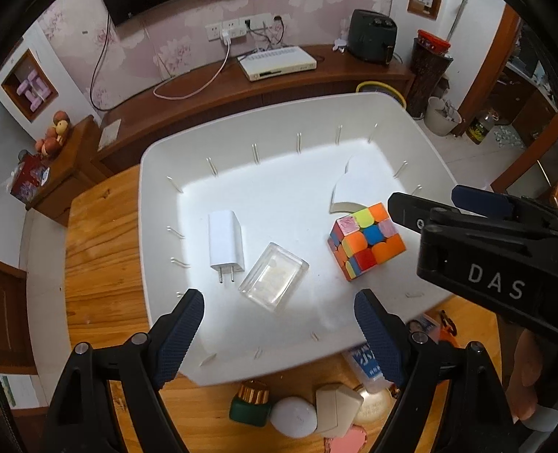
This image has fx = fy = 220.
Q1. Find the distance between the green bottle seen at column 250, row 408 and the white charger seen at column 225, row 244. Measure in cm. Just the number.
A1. 16.0

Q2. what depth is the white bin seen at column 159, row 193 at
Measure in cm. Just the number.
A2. 22.5

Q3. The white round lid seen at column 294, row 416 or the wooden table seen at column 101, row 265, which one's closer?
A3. white round lid

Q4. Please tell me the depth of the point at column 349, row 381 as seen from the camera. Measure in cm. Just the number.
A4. 19.0

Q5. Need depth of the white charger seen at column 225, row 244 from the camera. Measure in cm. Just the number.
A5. 20.5

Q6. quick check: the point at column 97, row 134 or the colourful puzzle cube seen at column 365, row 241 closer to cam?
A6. colourful puzzle cube seen at column 365, row 241

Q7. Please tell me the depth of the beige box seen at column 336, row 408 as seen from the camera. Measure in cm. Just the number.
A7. 15.4

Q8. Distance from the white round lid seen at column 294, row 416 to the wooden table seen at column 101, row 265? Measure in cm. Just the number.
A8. 31.7

